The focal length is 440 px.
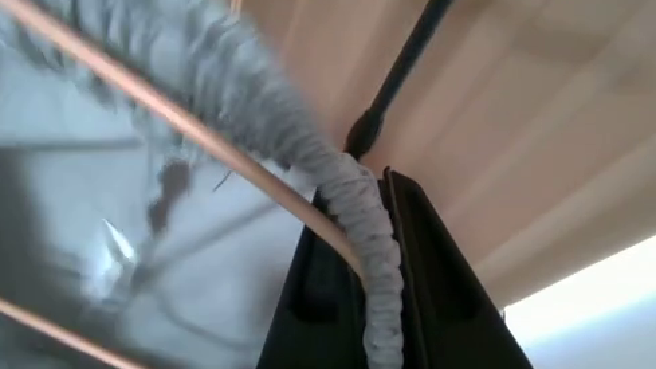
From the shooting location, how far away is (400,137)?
2.724ft

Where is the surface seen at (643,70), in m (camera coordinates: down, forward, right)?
(-0.172, 0.652, 0.478)

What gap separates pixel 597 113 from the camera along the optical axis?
0.726 metres

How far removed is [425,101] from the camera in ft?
2.462

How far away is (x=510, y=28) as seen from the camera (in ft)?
2.051

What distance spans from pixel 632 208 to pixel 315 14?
772 mm

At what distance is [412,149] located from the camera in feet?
2.792

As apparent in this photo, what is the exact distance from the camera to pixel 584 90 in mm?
694

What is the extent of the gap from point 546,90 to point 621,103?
0.127 m

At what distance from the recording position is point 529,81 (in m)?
0.693

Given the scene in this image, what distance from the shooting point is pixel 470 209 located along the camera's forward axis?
39.11 inches

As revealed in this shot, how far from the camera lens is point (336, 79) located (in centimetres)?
74.6

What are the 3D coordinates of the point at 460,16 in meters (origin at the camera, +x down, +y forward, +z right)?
(-0.236, 0.621, 0.188)

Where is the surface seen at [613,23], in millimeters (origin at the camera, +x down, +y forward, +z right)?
(-223, 600, 396)
